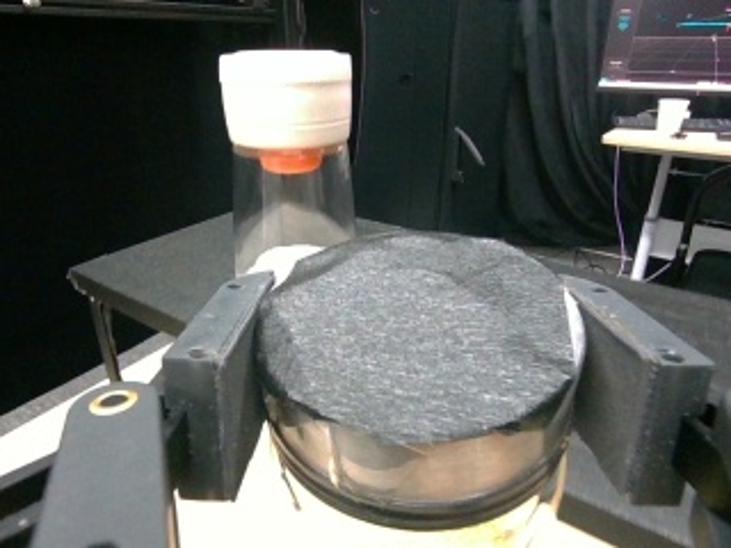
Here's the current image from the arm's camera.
How much distance separates the camera from point x=193, y=140 (feet)?
About 5 feet.
Where in the image do you see a monitor, and how far from the camera (in feet)?
x=727, y=44, 5 feet
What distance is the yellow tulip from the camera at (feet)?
Not in the image.
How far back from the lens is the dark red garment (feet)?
Not in the image.
distance from camera to point x=521, y=74 (feet)?
About 7 feet.
